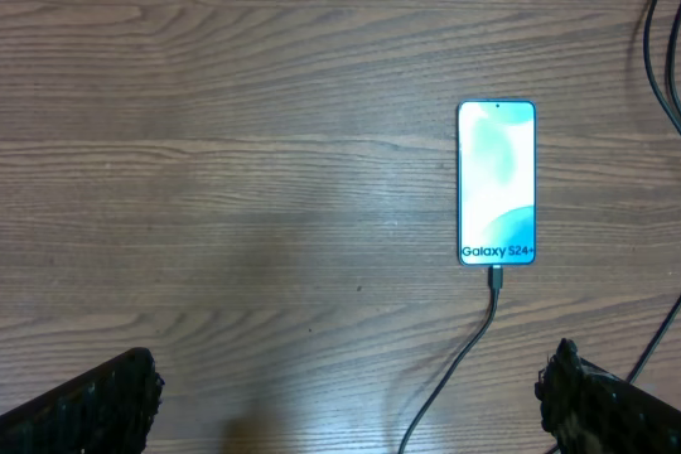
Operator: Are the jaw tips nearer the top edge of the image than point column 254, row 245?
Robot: no
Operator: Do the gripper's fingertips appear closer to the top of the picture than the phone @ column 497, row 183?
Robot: no
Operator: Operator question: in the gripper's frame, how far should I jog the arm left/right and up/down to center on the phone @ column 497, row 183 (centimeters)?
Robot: 13.4cm to the right / 6.3cm down
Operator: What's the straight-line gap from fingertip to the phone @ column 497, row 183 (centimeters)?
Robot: approximately 33.7cm
